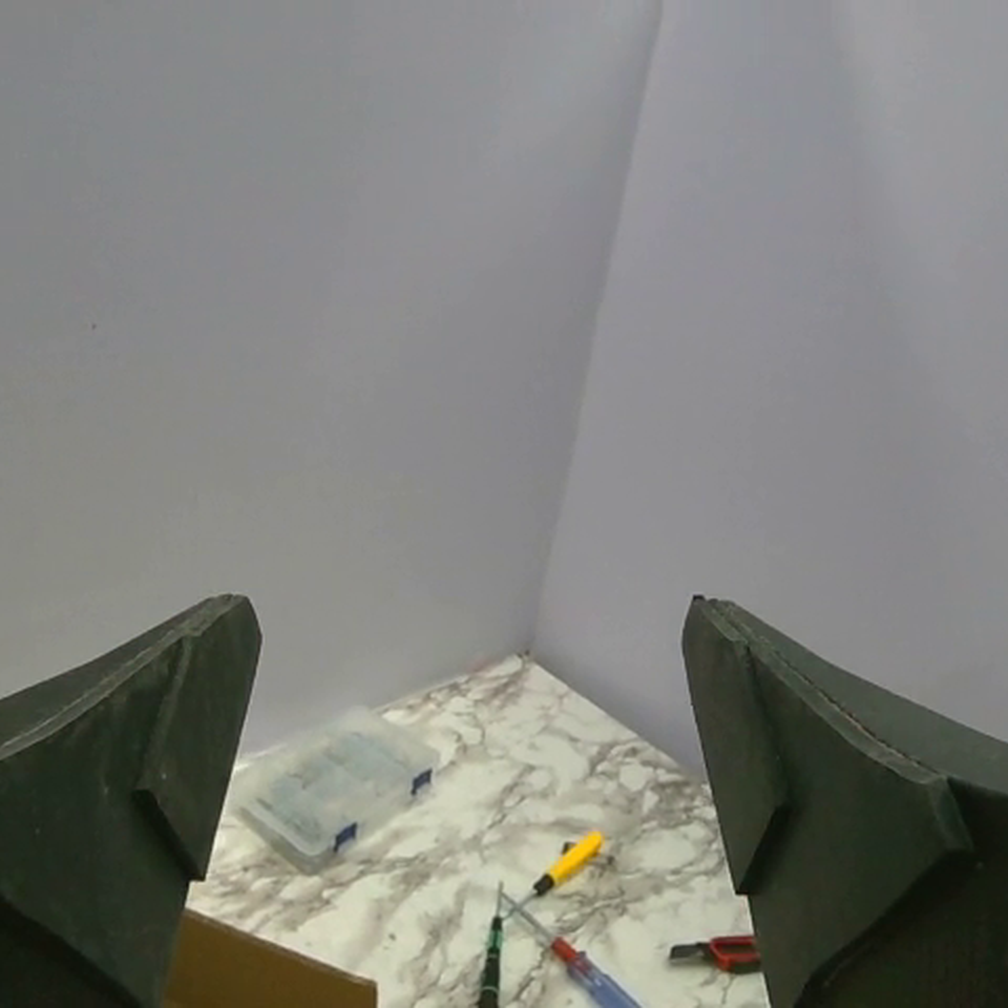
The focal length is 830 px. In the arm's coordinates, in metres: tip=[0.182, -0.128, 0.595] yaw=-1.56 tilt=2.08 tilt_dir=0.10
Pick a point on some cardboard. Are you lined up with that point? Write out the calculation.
Cardboard: pixel (227, 967)
Where the gripper would land if lowered vertically: below the image
Error right in the image ≈ -0.099 m
Error up in the image ≈ 0.217 m
Image right, in the arm's axes = (cos(yaw), sin(yaw)) = (cos(-1.56), sin(-1.56)) = (0.011, -1.000)
Image up, in the arm's axes = (-sin(yaw), cos(yaw)) = (1.000, 0.011)
Move = error right · image right + error up · image up = -0.099 · (0.011, -1.000) + 0.217 · (1.000, 0.011) = (0.216, 0.101) m
Target = tip + move = (0.182, -0.128) + (0.216, 0.101) = (0.398, -0.027) m
Distance to move = √(0.216² + 0.101²) = 0.238 m
Lined up (within 0.02 m)? 0.238 ≥ 0.02, so no
